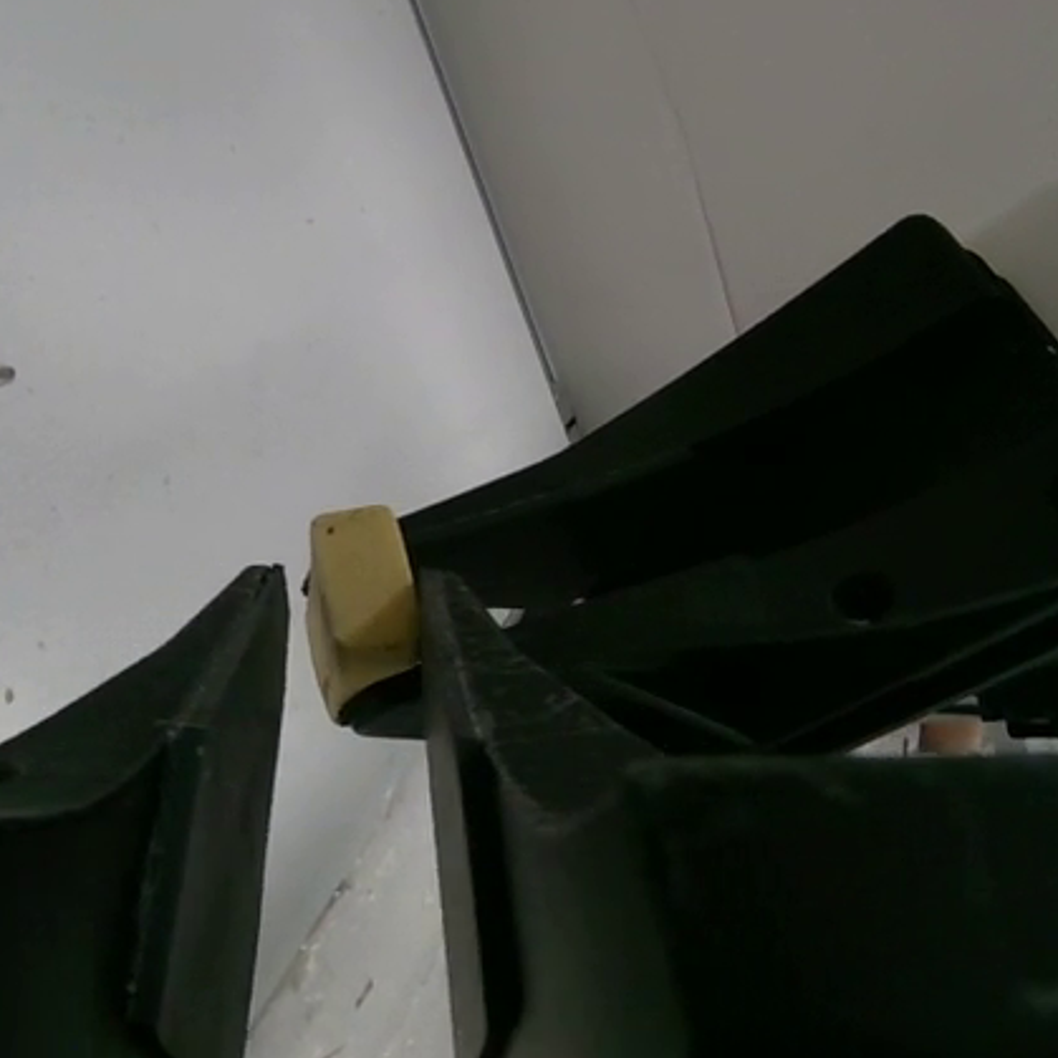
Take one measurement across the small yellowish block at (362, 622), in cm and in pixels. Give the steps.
Physical span ≈ 2.7 cm
Edges: (346, 510), (372, 685)
Span in pixels = √((372 - 346)² + (685 - 510)²) = 177 px
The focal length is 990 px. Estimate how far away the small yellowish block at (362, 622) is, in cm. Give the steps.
Distance from the camera = focal length × physical span / span in pixels = 990 × 2.7 / 177 = 15.1 cm
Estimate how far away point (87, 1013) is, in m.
0.06
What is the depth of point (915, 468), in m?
0.16
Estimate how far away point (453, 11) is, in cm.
82.9
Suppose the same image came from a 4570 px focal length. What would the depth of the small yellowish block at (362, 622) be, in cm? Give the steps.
Distance from the camera = focal length × physical span / span in pixels = 4570 × 2.7 / 177 = 69.7 cm
